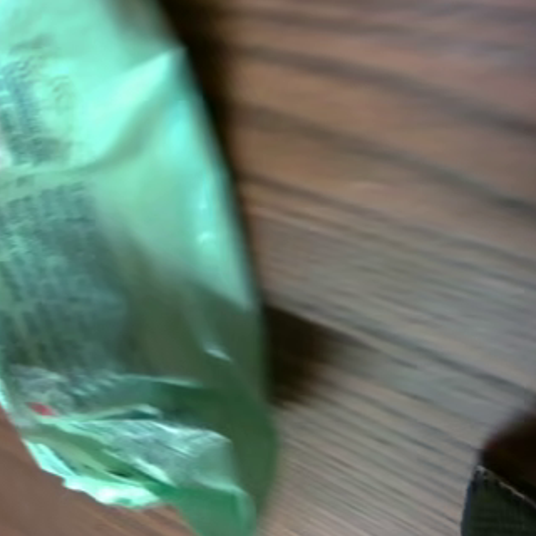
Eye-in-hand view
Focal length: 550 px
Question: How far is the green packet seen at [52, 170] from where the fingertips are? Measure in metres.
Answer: 0.06 metres

